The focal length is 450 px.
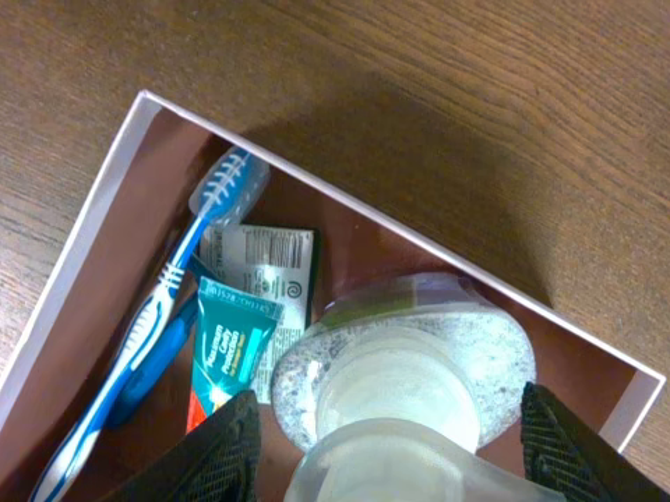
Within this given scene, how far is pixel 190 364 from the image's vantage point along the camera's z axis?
0.243m

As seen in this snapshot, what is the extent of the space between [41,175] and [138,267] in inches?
3.58

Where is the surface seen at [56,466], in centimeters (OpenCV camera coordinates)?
(-11.8, 9.2, 20.2)

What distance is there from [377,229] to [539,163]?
0.089 m

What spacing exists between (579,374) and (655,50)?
17.0cm

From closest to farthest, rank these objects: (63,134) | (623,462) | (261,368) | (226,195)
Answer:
(623,462), (226,195), (261,368), (63,134)

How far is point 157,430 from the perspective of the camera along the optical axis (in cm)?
25.0

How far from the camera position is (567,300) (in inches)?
9.01

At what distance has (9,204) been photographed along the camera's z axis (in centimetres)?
24.8

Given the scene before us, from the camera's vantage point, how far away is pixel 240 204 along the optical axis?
19.0cm

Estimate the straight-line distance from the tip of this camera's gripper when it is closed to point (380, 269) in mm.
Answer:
141

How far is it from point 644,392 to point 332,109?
18.0cm

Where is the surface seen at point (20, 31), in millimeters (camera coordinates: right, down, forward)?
(-157, -110, 239)

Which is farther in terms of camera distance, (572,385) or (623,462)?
(572,385)

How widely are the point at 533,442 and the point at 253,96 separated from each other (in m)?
0.204

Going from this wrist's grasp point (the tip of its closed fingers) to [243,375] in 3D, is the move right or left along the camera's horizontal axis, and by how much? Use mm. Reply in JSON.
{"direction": "left", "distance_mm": 45}

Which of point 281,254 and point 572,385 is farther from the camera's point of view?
point 572,385

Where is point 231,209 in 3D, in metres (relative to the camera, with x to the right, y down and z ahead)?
(-0.042, -0.017, 0.189)

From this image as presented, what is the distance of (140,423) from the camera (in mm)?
250

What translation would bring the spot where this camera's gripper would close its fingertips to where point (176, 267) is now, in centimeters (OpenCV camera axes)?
(-7.2, -2.8, 9.6)

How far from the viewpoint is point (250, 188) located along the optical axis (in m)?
0.190

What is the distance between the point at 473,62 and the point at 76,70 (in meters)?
0.200

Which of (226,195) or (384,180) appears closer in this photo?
(226,195)

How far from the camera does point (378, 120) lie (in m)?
0.228

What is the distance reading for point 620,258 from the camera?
0.736ft

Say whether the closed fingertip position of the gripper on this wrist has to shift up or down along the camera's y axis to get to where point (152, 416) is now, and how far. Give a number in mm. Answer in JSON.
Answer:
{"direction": "down", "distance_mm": 53}

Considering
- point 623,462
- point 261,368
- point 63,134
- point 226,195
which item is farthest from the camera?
point 63,134
